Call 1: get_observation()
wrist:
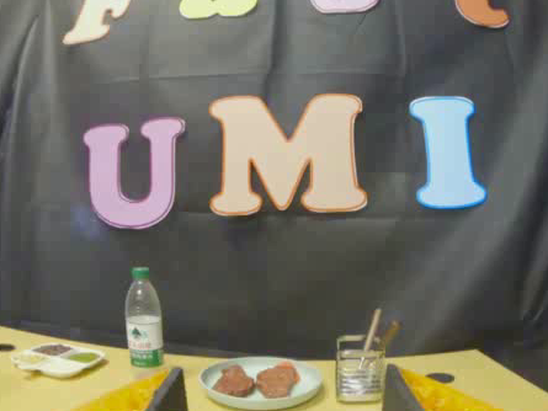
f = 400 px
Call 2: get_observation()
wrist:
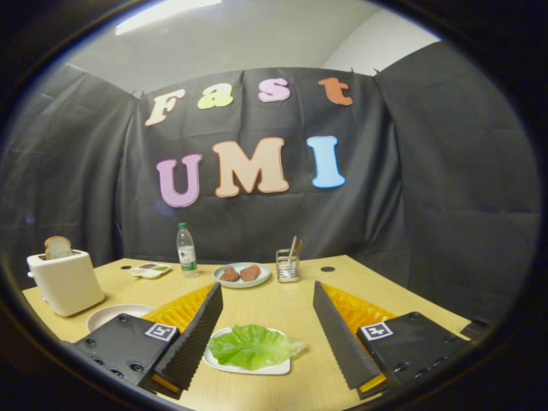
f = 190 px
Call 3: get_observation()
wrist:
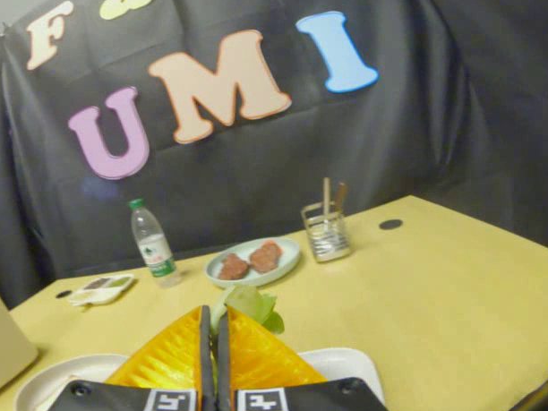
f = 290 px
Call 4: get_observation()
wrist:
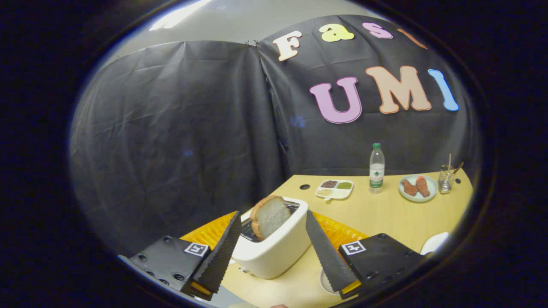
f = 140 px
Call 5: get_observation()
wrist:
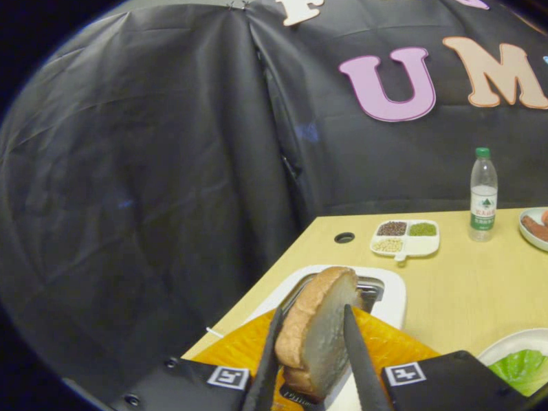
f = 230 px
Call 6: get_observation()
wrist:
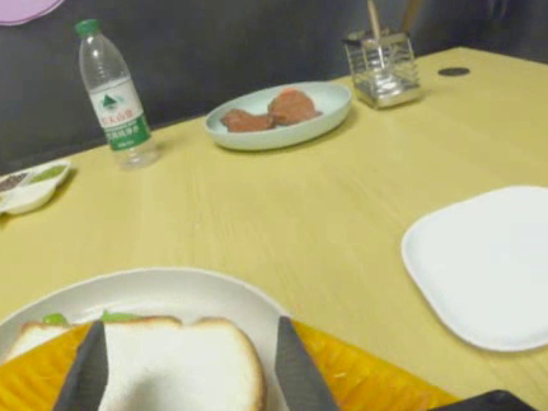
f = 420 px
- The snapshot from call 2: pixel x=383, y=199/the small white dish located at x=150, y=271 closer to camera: the small white dish located at x=150, y=271
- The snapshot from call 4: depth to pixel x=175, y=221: 50.3 cm
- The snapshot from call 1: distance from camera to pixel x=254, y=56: 104.1 cm
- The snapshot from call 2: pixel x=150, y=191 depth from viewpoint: 98.3 cm
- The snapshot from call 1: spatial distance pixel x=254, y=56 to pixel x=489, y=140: 68.1 cm
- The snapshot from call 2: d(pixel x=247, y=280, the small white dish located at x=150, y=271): 45.1 cm
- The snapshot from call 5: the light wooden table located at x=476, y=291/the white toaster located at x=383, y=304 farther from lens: the light wooden table
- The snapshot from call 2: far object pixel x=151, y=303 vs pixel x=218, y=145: pixel x=218, y=145
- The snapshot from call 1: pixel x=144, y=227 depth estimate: 104.0 cm
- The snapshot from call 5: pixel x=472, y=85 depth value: 40.9 cm
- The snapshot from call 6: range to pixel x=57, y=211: 48.8 cm
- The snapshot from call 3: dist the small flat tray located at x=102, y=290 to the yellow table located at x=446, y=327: 74.9 cm
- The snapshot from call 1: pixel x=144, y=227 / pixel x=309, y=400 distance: 67.3 cm
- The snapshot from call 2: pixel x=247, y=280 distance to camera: 58.3 cm
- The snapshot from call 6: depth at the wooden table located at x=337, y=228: 33.7 cm
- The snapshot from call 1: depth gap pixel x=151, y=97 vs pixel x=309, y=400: 47.7 cm
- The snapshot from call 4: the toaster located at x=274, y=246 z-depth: 19.4 cm
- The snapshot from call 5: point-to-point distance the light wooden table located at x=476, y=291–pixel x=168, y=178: 78.0 cm
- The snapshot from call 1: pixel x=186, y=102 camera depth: 105.2 cm
